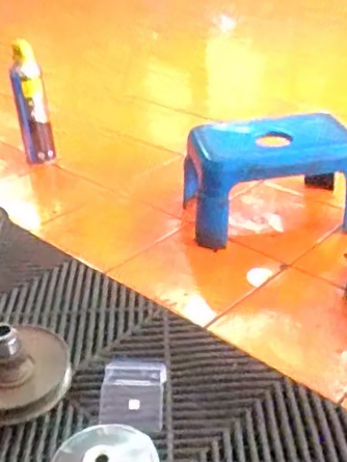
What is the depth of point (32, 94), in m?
1.156
